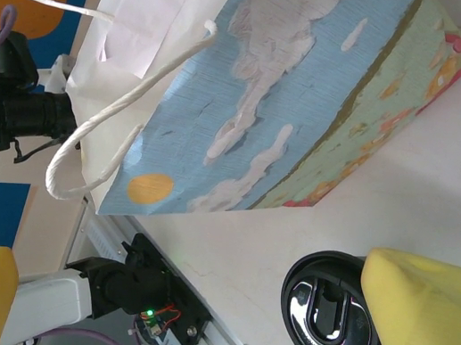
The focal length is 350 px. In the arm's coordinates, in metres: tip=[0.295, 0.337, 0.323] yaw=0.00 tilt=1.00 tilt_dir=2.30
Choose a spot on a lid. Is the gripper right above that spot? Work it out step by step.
Lid: at (324, 305)
Spot straight below the gripper: (445, 232)
Offset right in the picture: about -0.056 m
Offset up in the picture: about -0.050 m
Picture right, in the arm's axes = (cos(yaw), sin(yaw)) = (cos(0.00), sin(0.00)) = (1.000, 0.000)
Picture up, in the arm's axes = (-sin(yaw), cos(yaw)) = (0.000, 1.000)
Move = offset right * picture right + offset up * picture up = -0.056 * (1.000, 0.000) + (-0.050) * (0.000, 1.000) = (-0.056, -0.050) m
New position = tip + move = (0.295, 0.337) + (-0.056, -0.050) = (0.239, 0.287) m
Distance to move = sqrt((-0.056)^2 + (-0.050)^2) = 0.075 m
Lined up (within 0.02 m)? 0.075 >= 0.02, so no
